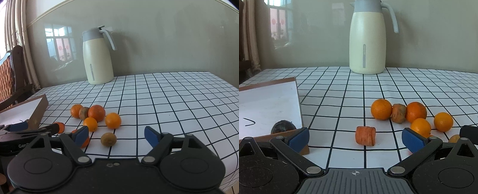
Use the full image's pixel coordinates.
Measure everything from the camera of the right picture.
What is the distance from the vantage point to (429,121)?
9.70 inches

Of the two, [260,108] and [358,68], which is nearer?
[260,108]

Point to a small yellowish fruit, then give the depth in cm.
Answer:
(454, 138), 16.8 cm

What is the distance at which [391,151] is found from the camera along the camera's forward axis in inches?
7.38

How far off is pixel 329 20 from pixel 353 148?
0.529 m

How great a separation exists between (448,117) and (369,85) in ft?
0.785

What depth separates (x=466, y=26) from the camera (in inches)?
19.49

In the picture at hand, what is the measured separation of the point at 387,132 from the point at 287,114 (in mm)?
195

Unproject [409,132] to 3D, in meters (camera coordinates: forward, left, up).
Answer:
(0.123, -0.047, -0.033)

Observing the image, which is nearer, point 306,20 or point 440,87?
point 440,87

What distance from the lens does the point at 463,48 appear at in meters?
0.544

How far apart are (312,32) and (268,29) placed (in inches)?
9.70

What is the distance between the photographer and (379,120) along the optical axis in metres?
0.256

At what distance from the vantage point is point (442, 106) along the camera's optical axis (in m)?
0.294

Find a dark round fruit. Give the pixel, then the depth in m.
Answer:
[282, 127], 0.178 m

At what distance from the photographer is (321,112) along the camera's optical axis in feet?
0.902

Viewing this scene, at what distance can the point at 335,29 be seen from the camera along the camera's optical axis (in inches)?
21.47

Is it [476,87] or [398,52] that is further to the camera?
[398,52]

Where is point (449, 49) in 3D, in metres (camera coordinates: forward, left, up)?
(0.556, -0.433, 0.222)
